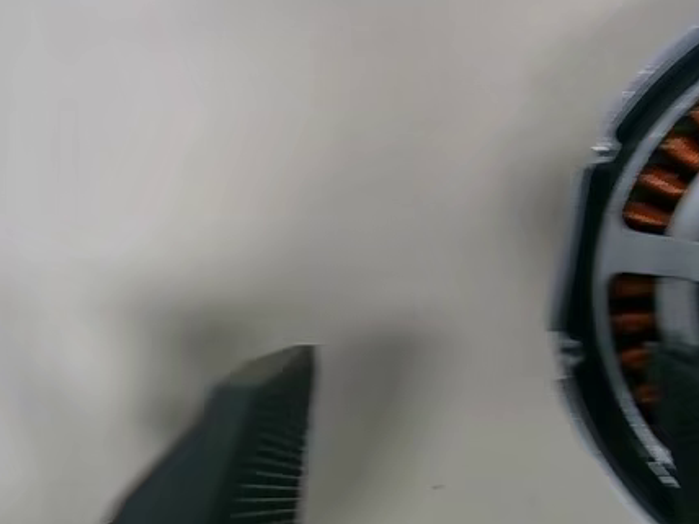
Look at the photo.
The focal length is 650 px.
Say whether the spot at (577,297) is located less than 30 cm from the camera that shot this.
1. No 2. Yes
2.
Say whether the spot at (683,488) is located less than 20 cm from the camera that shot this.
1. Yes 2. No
1.
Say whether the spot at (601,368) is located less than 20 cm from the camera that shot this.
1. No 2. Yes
2.
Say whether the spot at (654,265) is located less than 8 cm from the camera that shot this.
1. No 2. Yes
1.
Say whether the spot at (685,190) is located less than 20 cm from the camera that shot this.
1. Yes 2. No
1.
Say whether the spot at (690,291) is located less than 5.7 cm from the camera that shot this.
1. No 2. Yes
1.
